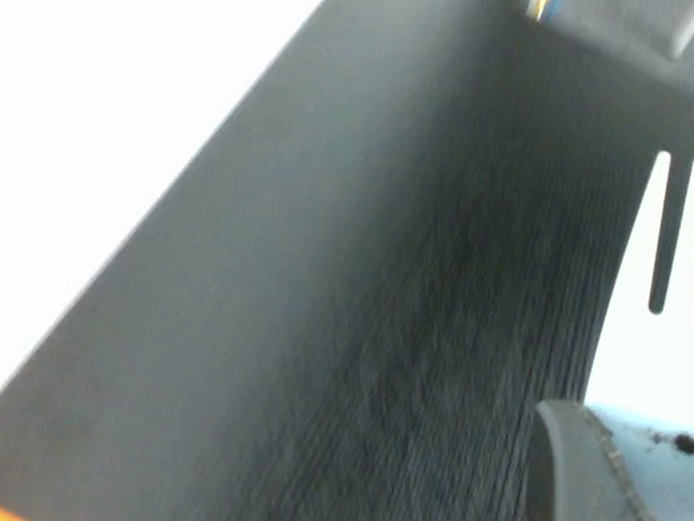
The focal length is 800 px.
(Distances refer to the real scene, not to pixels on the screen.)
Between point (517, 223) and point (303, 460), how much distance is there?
26.2cm

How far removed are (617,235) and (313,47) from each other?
0.28 meters

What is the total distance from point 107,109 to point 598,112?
402 mm

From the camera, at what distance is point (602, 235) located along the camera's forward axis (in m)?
0.61

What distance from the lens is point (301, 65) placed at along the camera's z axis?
2.092 ft

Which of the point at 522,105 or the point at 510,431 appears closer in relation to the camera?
the point at 510,431

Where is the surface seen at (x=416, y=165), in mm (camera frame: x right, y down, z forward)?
(53, -72, 613)

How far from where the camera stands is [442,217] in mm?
589

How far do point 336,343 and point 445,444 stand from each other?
0.09 meters

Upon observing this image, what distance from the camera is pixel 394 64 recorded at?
2.205ft

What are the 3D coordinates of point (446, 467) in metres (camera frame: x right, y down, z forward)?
(0.058, 0.119, 0.464)

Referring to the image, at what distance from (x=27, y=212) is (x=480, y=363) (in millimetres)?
285

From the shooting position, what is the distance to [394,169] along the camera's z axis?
23.82 inches

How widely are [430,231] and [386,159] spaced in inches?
2.79

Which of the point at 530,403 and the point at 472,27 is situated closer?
the point at 530,403

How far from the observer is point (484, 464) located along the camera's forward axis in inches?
18.50

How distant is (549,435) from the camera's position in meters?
0.10

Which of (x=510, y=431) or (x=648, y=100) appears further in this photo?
(x=648, y=100)

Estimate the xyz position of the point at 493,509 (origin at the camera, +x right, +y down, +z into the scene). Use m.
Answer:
(0.082, 0.140, 0.453)

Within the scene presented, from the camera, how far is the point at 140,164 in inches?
19.39

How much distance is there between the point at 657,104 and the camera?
0.70m
